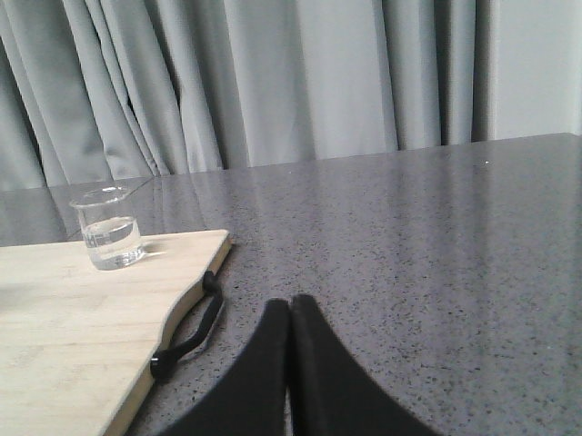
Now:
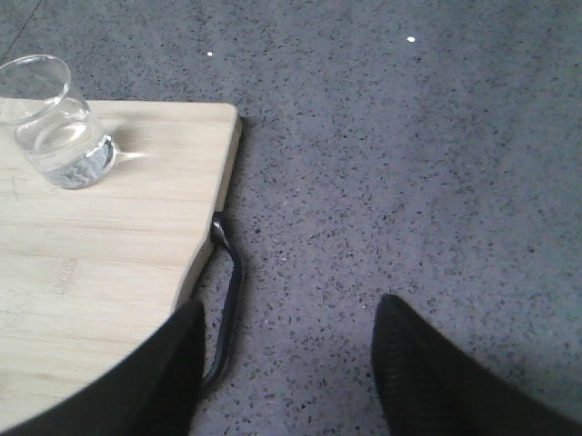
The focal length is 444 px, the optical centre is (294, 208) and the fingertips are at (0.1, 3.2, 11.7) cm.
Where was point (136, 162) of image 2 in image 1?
[156, 256]
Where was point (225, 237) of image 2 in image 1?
[213, 284]
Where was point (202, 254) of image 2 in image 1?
[195, 291]
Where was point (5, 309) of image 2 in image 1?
[50, 320]
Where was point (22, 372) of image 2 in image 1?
[55, 344]
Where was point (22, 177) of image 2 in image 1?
[75, 269]
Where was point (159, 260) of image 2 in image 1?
[164, 290]
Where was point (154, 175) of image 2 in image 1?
[167, 259]
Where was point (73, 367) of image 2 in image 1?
[94, 338]
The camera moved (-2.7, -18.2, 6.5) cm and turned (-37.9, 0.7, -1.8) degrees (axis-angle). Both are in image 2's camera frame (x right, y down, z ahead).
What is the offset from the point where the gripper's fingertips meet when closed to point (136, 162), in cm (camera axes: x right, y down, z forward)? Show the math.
Match in image 1: (156, 256)
Lens distortion: small
Corrected for the turn = (156, 256) rotated by (37.9, -0.7, 1.8) degrees = (129, -73)
Disparity in y = -73 - 162 = -235 px
Pixels from centre = -73 - 208 = -281 px
Depth = (focal length * move down - pixels from centre * move ahead) / disparity = (444 * (-18.2) - (-281) * 6.5) / (-235) = (-8080.8 - (-1826.5)) / (-235) = -6254.3 / (-235) = 26.6 cm
Right of the camera = (x - centre x) * depth / focal length = (136 - 294) * 26.6 / 444 = -9.5 cm
Down from the camera = (y - centre y) * depth / focal length = (162 - 208) * 26.6 / 444 = -2.8 cm
From the fingertips = (right, down, depth) - fingertips = (-9.5, -2.8, 26.6) - (0.1, 3.2, 11.7) = (-9.6, -6.0, 14.9) cm
Between the fingers? no
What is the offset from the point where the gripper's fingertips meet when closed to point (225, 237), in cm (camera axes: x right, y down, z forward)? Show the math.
Match in image 1: (213, 284)
Lens distortion: small
Corrected for the turn = (213, 284) rotated by (37.9, -0.7, 1.8) degrees = (200, -33)
Disparity in y = -33 - 237 = -270 px
Pixels from centre = -33 - 208 = -241 px
Depth = (focal length * move down - pixels from centre * move ahead) / disparity = (444 * (-18.2) - (-241) * 6.5) / (-270) = (-8080.8 - (-1566.5)) / (-270) = -6514.3 / (-270) = 24.1 cm
Right of the camera = (x - centre x) * depth / focal length = (225 - 294) * 24.1 / 444 = -3.7 cm
Down from the camera = (y - centre y) * depth / focal length = (237 - 208) * 24.1 / 444 = 1.6 cm
From the fingertips = (right, down, depth) - fingertips = (-3.7, 1.6, 24.1) - (0.1, 3.2, 11.7) = (-3.8, -1.6, 12.4) cm
Between the fingers? no
